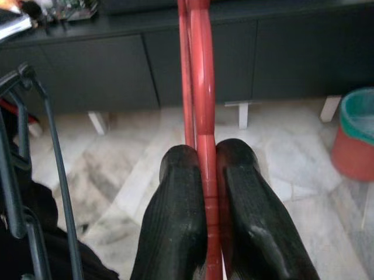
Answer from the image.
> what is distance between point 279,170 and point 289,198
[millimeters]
About 129 millimeters.
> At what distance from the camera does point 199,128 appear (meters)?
About 0.089 meters.
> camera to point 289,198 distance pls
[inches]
About 34.4 inches.
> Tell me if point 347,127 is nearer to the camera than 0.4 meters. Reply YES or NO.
NO.
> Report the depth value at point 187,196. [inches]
About 2.4 inches.
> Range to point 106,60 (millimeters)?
About 857 millimeters.
